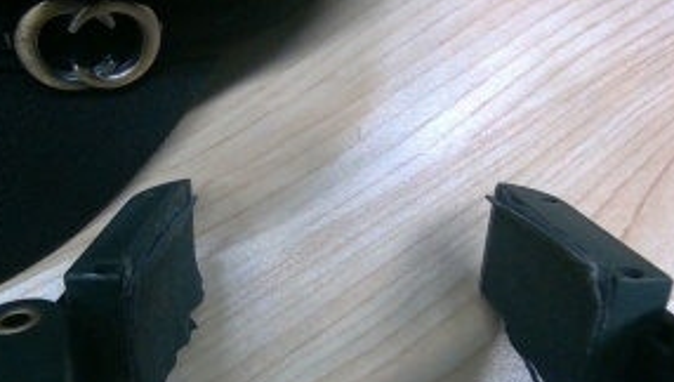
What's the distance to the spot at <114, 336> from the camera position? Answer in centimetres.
~6.8 centimetres.
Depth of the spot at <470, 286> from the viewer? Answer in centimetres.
~14.2 centimetres.
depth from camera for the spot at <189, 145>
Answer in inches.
~5.7 inches.
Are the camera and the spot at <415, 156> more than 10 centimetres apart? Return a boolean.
True
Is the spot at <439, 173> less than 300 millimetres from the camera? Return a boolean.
True
